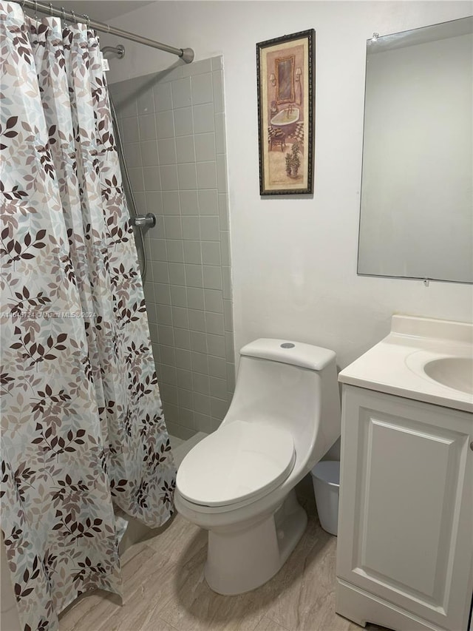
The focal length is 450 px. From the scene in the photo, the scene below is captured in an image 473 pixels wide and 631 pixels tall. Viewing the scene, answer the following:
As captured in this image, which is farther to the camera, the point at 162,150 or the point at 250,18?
the point at 162,150

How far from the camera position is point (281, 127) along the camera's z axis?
67.0 inches

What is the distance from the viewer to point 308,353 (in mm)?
1719

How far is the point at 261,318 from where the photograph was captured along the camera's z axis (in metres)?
1.98

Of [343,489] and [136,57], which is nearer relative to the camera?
[343,489]

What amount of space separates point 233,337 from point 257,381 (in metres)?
0.35

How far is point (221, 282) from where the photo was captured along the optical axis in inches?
81.0

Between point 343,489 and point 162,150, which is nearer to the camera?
point 343,489

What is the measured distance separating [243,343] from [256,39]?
1239 millimetres

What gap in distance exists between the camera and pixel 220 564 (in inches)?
61.4

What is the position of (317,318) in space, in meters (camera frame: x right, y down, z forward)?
(0.33, 0.01, 1.81)

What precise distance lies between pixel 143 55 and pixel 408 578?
7.48 feet

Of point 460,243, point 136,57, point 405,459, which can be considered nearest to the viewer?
point 405,459

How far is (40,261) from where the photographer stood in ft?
4.39

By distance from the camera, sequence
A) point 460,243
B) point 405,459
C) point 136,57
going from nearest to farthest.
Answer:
point 405,459, point 460,243, point 136,57

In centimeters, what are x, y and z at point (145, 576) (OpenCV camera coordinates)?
(-34, 97, 166)

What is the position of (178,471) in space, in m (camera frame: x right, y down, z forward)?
(-0.20, 0.53, 1.51)

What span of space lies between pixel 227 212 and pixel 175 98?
558 millimetres

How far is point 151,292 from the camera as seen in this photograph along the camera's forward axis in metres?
2.37

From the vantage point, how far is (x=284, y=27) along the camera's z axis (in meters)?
1.61

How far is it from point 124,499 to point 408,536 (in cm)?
104

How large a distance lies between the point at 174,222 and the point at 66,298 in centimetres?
88

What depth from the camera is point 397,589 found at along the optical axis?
1326 millimetres
